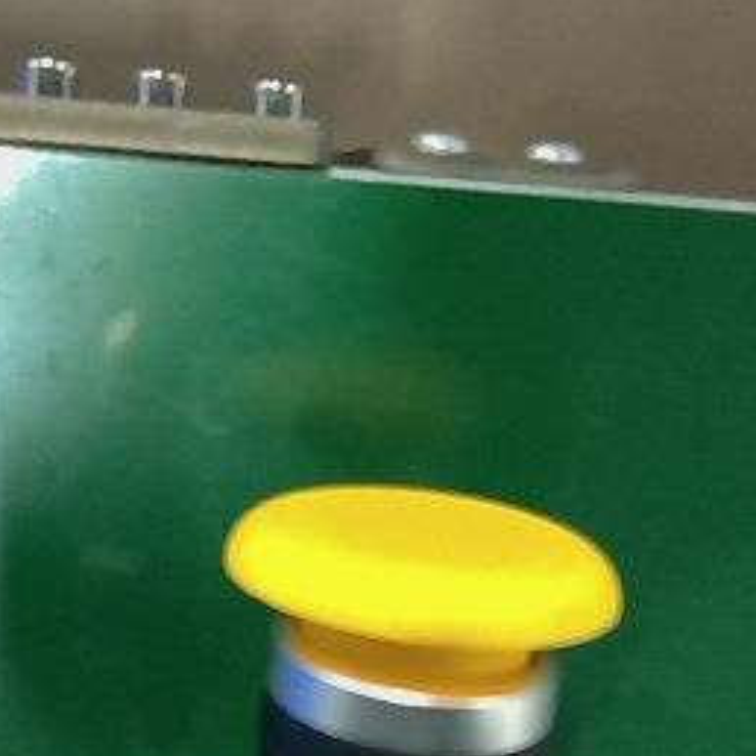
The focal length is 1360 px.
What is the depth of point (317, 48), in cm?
23.4
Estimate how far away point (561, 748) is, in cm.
18.3
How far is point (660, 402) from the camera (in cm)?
17.6
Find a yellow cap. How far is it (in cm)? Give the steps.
Position in the image: (405, 587)
Edge pixels: (227, 564), (619, 613)
Apparent size = sqrt((619 - 227)^2 + (613 - 564)^2) = 395 px
Real size ≈ 4.0 cm
Depth = focal length * real size / apparent size = 1360 * 4.0 / 395 = 13.8 cm
